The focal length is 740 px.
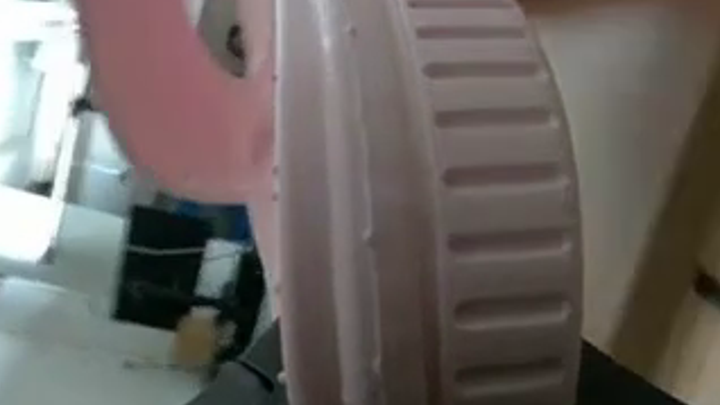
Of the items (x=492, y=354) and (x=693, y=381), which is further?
(x=693, y=381)

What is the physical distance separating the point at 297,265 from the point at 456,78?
2.2 centimetres

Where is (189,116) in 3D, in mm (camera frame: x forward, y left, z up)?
(175, 41, 21)

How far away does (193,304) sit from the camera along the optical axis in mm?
2781

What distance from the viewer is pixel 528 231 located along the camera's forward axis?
0.062 meters

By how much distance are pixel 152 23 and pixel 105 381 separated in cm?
448.4

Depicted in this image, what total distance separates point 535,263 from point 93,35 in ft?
0.436

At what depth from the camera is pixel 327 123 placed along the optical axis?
0.208 ft

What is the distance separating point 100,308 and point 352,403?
4.800m

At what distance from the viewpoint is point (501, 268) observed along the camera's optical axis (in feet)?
0.202

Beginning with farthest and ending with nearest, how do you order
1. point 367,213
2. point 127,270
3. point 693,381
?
point 127,270
point 693,381
point 367,213

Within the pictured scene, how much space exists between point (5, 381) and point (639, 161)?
4.367 metres

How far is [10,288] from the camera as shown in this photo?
4.533 meters

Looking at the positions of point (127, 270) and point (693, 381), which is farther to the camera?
point (127, 270)

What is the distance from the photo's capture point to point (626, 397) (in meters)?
0.068

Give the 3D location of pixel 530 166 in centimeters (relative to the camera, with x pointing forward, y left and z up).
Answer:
(6.4, -1.5, 0.3)

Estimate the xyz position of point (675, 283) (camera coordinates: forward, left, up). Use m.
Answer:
(0.371, -0.158, -0.041)

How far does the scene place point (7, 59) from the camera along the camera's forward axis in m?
4.137

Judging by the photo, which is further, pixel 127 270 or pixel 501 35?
pixel 127 270

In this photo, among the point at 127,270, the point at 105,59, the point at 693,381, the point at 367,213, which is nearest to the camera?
the point at 367,213

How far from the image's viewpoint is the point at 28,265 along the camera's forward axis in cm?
445.4

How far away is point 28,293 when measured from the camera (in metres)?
4.568
